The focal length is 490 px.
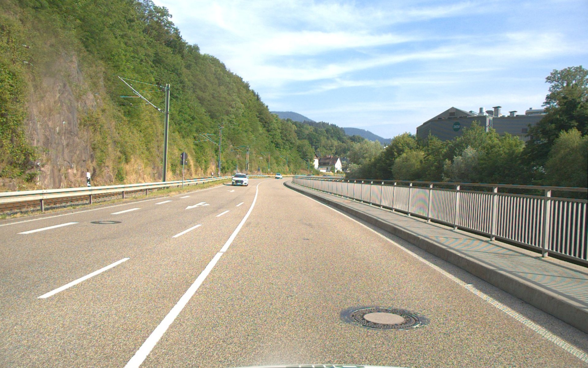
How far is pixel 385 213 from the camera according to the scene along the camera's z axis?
16.2m

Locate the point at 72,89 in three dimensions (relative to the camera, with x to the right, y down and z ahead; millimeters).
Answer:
(-17319, -6677, 37865)

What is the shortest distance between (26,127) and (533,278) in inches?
1123

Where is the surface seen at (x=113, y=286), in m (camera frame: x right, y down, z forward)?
(-2.40, 1.31, 6.42)

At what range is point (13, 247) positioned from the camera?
31.0 ft

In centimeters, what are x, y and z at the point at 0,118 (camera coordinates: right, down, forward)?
(-1609, -323, 2666)

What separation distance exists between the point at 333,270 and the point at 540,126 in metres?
57.8

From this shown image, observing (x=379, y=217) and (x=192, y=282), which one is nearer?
(x=192, y=282)

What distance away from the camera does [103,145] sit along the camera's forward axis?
140 ft

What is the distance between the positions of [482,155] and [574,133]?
16.6 m

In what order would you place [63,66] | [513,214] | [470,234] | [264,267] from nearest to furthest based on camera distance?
[264,267] < [513,214] < [470,234] < [63,66]

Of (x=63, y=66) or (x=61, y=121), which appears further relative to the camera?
(x=63, y=66)

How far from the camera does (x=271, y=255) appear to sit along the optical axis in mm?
8999

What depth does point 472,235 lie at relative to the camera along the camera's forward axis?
10.9 meters

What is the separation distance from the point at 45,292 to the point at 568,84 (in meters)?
58.6

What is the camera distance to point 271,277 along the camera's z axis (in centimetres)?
708

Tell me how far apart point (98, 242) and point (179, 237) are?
1738mm

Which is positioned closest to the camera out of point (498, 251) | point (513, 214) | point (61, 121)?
point (498, 251)

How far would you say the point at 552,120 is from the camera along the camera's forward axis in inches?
2129

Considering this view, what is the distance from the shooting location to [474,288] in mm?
6568

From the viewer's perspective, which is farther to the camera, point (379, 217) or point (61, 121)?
point (61, 121)

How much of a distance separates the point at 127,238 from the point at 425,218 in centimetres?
873

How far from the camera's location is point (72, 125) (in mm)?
35558
